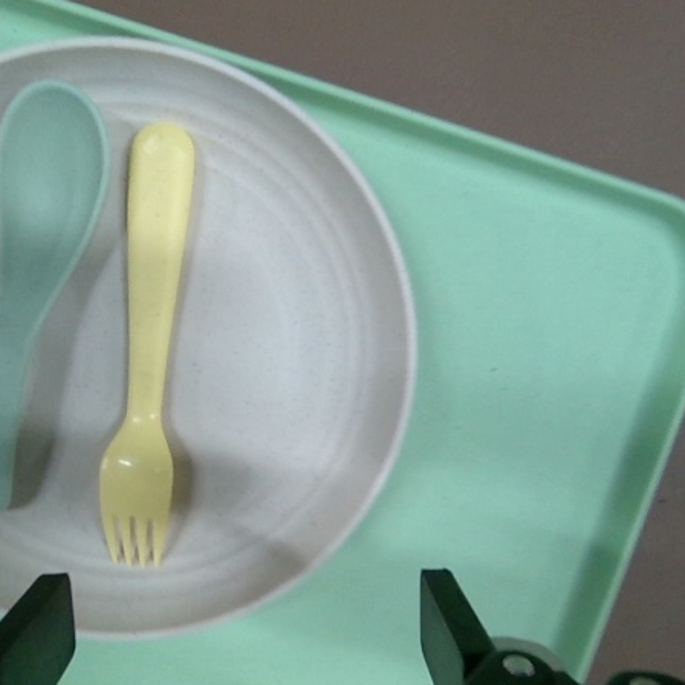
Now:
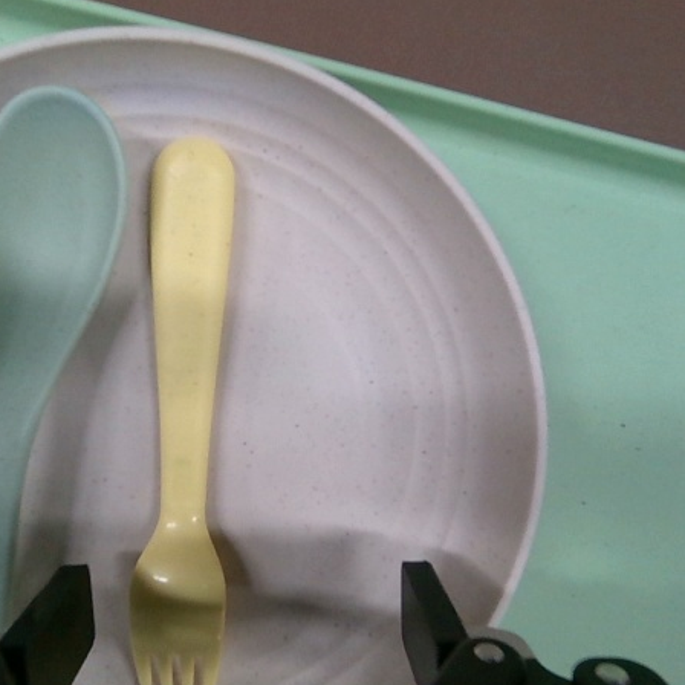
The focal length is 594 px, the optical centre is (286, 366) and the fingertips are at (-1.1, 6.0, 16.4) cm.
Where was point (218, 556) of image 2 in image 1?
[168, 447]
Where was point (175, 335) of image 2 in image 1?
[143, 277]
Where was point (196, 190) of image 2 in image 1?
[163, 165]
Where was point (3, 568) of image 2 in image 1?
[6, 452]
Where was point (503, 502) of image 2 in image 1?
[385, 419]
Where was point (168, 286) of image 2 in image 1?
[139, 239]
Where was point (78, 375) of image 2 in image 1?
[68, 304]
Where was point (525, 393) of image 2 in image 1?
[402, 338]
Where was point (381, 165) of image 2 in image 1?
[307, 155]
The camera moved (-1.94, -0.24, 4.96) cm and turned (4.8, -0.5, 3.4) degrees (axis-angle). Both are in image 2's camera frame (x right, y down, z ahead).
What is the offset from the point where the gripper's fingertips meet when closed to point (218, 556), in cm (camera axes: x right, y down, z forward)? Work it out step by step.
In image 1: (168, 447)
Lens distortion: small
With the camera's turn undone = (168, 447) rotated by (-4.8, 0.5, -3.4) degrees = (178, 505)
Disparity in y = 505 - 556 = -51 px
Pixels from centre = 505 - 366 = 139 px
Depth = (focal length × move down - pixels from centre × move ahead) / disparity = (594 × (-0.24) - 139 × 4.96) / (-51) = (-142.56 - 689.44) / (-51) = -832 / (-51) = 16.3 cm
Right of the camera = (x - centre x) × depth / focal length = (218 - 286) × 16.3 / 594 = -1.9 cm
Down from the camera = (y - centre y) × depth / focal length = (556 - 366) × 16.3 / 594 = 5.2 cm
From the fingertips = (right, down, depth) - fingertips = (-1.9, 5.2, 16.3) - (-1.1, 6.0, 16.4) = (-0.8, -0.8, -0.1) cm
Would closing now pinch that exact spot? yes
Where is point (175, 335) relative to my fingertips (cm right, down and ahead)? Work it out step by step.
In image 1: (143, 277)
Lens distortion: small
With the camera's turn undone = (143, 277) rotated by (-4.8, 0.5, -3.4) degrees = (146, 336)
Disparity in x = 146 - 175 = -29 px
Pixels from centre = 146 - 286 = -140 px
Depth = (focal length × move right - pixels from centre × move ahead) / disparity = (594 × (-1.94) - (-140) × 4.96) / (-29) = (-1152.36 - (-694.4)) / (-29) = -457.96 / (-29) = 15.8 cm
Right of the camera = (x - centre x) × depth / focal length = (175 - 286) × 15.8 / 594 = -3.0 cm
Down from the camera = (y - centre y) × depth / focal length = (335 - 366) × 15.8 / 594 = -0.8 cm
From the fingertips = (right, down, depth) - fingertips = (-3.0, -0.8, 15.8) - (-1.1, 6.0, 16.4) = (-1.9, -6.8, -0.6) cm
Would closing now pinch that exact spot? no
